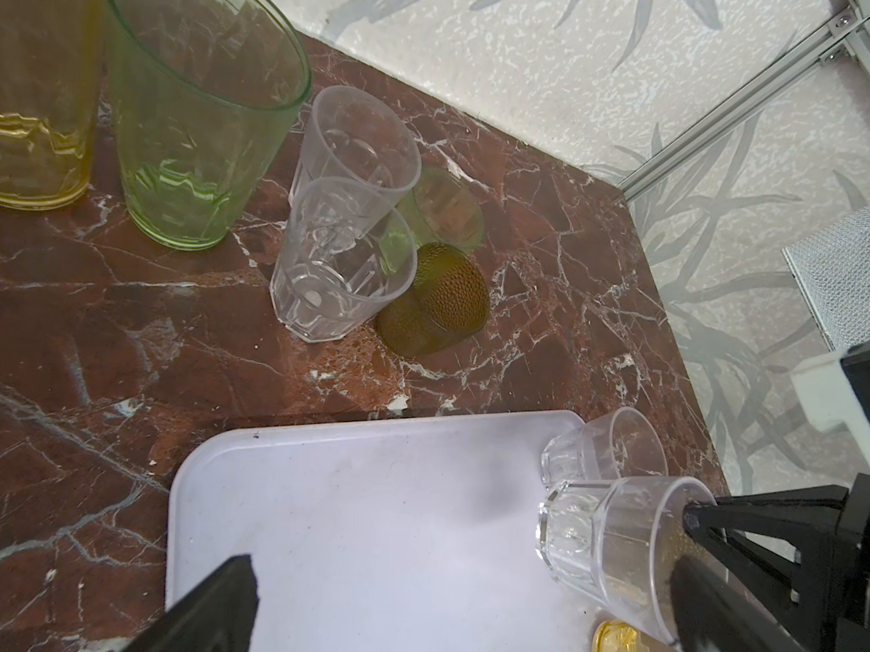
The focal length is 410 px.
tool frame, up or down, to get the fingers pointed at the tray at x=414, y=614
down

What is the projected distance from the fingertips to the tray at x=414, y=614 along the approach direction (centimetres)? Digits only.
11.8

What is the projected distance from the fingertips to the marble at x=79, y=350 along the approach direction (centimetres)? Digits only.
14.7

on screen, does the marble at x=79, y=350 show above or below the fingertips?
above

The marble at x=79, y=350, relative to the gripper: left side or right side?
left

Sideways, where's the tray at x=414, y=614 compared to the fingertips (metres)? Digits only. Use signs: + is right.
-0.035

